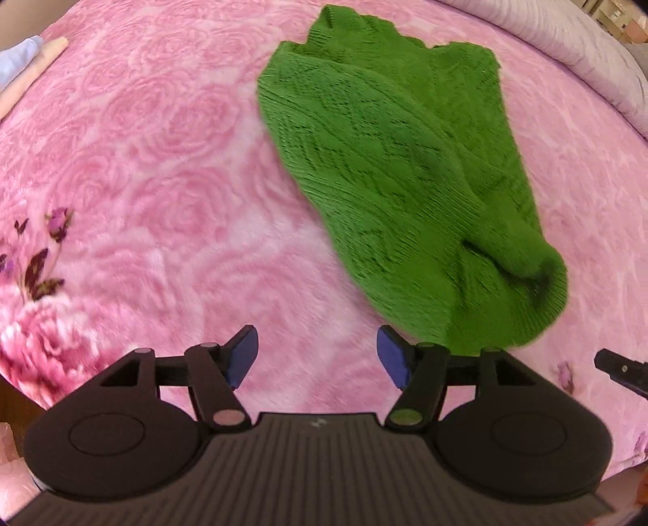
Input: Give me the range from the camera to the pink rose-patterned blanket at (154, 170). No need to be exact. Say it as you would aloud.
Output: Twenty-eight centimetres.
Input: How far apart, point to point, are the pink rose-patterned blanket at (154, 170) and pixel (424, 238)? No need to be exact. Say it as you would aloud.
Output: Twenty-eight centimetres.
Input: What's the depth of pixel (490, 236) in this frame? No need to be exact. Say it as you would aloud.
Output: Twenty-five centimetres.
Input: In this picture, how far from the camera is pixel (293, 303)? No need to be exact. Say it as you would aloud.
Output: Twenty-five centimetres.
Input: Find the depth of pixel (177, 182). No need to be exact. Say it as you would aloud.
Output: Twenty-eight centimetres.
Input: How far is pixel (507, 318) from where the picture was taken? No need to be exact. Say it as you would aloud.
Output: Twenty-four centimetres.
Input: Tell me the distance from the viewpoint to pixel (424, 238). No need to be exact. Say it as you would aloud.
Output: Twenty-five centimetres.
